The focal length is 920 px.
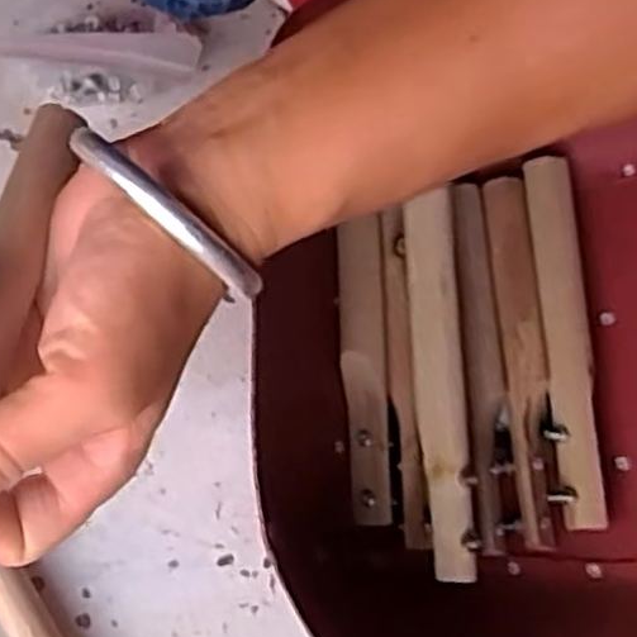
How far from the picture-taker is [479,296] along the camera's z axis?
0.46 m

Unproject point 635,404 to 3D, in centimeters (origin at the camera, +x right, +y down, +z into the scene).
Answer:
(14.4, 4.1, 47.0)

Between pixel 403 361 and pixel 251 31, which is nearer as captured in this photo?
pixel 403 361

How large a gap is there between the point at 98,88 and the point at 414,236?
0.586 feet

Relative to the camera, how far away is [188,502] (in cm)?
42.4

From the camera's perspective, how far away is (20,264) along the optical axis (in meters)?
0.25

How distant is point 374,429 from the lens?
41.7 centimetres

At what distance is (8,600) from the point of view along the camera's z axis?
37.4 centimetres

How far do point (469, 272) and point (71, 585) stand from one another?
0.24 metres

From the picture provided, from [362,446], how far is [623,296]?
156 millimetres

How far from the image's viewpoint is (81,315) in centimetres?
21.5

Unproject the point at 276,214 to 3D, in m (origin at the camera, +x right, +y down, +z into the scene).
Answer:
(-0.012, -0.027, 0.237)

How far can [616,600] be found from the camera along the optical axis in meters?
0.43

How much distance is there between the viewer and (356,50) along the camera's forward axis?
0.24 meters

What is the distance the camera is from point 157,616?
40.4 cm

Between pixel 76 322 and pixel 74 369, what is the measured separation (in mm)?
12

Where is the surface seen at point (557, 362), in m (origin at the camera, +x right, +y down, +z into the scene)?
(0.107, 0.021, 0.454)

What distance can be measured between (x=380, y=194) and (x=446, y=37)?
4.1 cm

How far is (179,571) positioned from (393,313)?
15.4 cm
